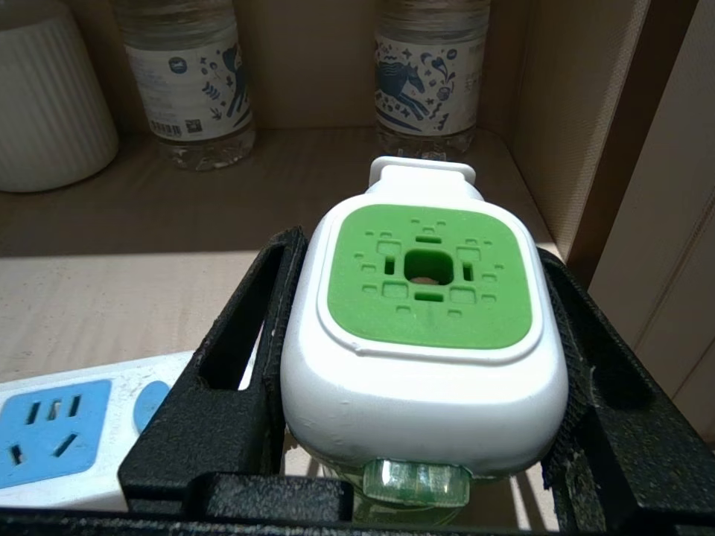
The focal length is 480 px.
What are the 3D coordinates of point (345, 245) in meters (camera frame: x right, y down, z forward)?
(-0.003, -0.004, 0.094)

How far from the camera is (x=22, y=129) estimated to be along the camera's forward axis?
28.7cm

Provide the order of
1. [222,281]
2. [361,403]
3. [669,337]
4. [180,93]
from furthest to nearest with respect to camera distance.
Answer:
[669,337]
[180,93]
[222,281]
[361,403]

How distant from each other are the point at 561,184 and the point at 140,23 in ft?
0.80

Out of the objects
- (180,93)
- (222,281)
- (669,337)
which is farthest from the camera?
(669,337)

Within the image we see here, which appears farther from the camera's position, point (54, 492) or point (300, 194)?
point (300, 194)

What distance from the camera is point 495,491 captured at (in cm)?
16.0

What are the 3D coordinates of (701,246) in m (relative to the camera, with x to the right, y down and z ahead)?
(0.411, -0.026, 0.555)

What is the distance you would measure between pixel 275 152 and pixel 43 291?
0.17 metres

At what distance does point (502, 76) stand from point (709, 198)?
34.2cm

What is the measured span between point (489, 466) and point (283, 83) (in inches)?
12.88

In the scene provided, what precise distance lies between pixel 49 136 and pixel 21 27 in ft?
0.20

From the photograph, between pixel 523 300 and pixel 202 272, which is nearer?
pixel 523 300

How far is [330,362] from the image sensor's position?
7.8 centimetres

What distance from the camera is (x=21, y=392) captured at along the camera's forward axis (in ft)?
0.53

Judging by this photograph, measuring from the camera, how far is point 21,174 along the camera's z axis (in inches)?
11.95

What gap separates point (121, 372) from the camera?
16.8 centimetres

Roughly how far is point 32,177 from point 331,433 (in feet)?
1.04

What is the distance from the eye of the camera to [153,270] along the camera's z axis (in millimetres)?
250

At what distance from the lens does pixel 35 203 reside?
0.31 meters

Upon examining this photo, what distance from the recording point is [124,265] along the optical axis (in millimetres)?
254

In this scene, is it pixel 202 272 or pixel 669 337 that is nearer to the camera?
pixel 202 272

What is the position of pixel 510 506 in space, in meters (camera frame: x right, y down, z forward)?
(0.051, 0.080, 0.157)
